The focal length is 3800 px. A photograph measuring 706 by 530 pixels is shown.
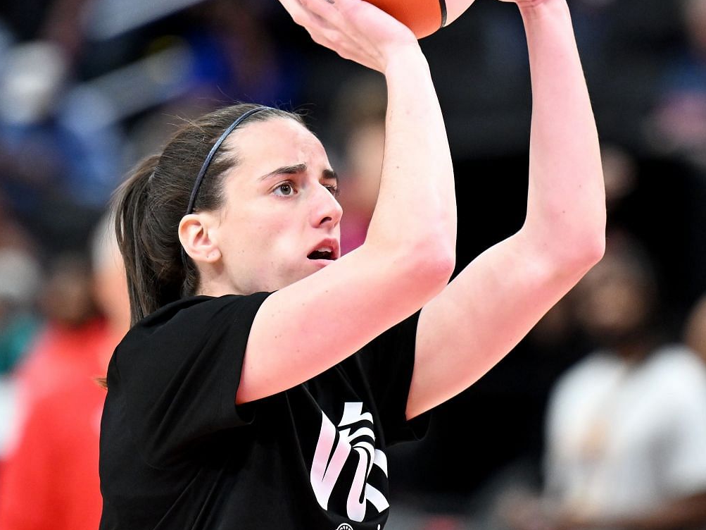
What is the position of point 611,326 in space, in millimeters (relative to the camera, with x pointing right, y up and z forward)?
(954, -227, 14023)

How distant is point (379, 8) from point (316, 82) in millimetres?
18691

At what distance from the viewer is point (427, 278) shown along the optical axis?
5000mm

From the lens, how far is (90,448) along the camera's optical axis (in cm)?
1030

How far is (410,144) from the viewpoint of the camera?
513 centimetres

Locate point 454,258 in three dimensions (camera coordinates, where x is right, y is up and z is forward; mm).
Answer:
(135, 9, 5062)

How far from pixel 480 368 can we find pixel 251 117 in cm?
51

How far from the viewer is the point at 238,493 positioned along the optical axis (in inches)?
203

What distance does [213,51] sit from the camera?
22599 millimetres

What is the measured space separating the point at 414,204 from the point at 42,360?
20.4 ft

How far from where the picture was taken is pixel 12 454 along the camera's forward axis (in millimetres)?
10644

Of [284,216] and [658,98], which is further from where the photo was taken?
[658,98]

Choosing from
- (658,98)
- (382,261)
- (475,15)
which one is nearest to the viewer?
(382,261)

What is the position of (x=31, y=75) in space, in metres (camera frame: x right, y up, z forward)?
(-1.89, 1.11, 22.32)

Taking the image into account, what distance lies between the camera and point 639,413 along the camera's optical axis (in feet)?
44.6

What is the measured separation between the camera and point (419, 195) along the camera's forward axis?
16.6ft

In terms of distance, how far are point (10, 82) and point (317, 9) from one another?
57.2 ft

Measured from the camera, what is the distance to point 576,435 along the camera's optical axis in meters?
14.1

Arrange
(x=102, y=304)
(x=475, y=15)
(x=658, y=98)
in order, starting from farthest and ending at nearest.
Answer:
(x=475, y=15) > (x=658, y=98) > (x=102, y=304)

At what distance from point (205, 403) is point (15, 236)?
14.8m

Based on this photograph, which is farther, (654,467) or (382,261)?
(654,467)

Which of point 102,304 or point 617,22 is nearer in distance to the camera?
point 102,304

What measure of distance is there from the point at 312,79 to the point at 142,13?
1.24 metres
